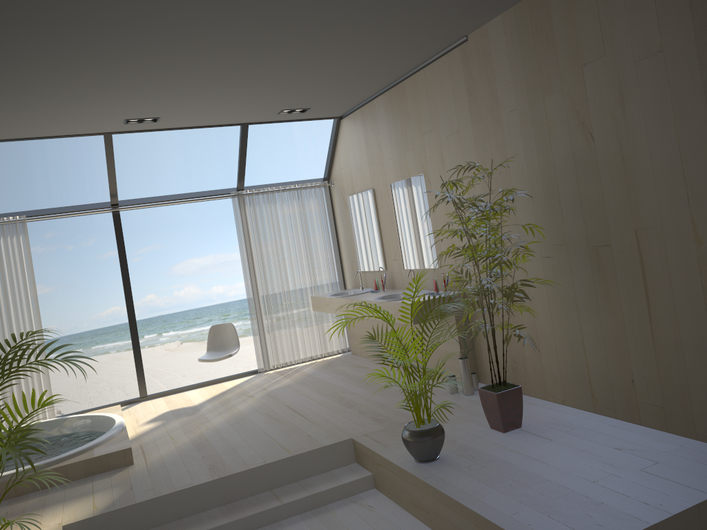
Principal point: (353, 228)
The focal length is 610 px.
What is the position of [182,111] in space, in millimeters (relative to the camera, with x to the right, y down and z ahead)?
(-1561, -1068, 5583)

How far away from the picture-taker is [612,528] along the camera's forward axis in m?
2.56

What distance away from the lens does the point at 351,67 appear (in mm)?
5009

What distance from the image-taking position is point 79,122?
540cm

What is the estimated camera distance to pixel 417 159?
18.3ft

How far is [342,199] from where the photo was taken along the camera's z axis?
7.26 meters

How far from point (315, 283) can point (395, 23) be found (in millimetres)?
3819

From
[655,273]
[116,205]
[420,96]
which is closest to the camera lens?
[655,273]

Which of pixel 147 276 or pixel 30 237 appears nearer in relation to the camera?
pixel 30 237

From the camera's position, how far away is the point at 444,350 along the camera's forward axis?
5330 millimetres

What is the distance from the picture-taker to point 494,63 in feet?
14.4

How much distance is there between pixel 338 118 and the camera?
22.8 feet

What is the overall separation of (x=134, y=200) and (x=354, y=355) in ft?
10.0

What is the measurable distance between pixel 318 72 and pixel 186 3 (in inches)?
72.5

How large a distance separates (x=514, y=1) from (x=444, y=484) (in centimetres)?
303

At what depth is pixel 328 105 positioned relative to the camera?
6308mm

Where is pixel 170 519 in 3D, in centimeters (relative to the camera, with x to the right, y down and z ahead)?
(-111, 178, 373)

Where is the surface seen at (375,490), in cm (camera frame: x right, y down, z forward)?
(15, 169, 395)

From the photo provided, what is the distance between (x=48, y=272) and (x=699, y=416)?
1536 centimetres

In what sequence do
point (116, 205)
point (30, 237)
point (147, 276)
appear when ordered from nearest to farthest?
1. point (116, 205)
2. point (30, 237)
3. point (147, 276)

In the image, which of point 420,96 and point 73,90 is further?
point 420,96

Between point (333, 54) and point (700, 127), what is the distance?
255 cm

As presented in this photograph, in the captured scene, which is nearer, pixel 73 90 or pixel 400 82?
pixel 73 90
